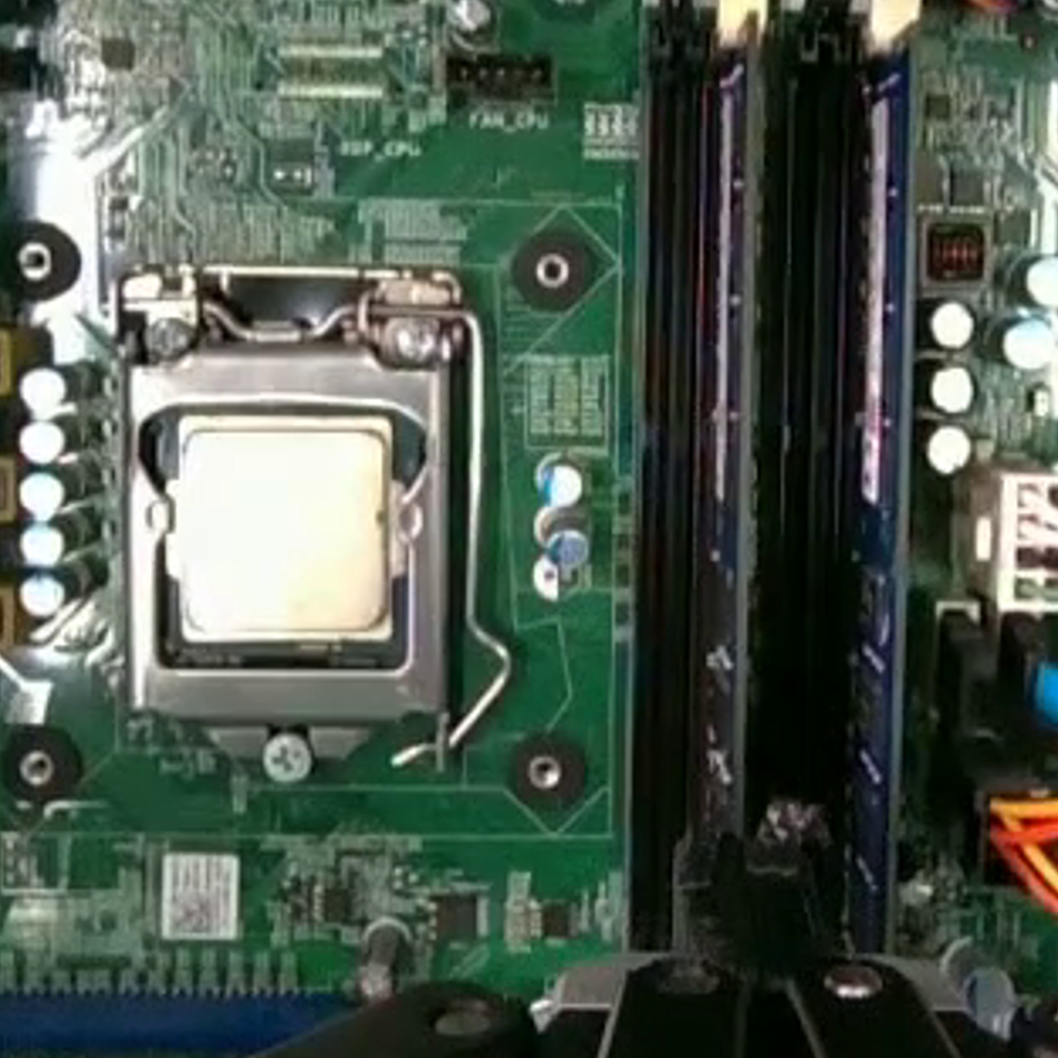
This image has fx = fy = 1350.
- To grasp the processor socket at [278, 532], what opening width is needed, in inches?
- 2.0 in
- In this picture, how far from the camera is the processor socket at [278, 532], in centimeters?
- 19.3 cm
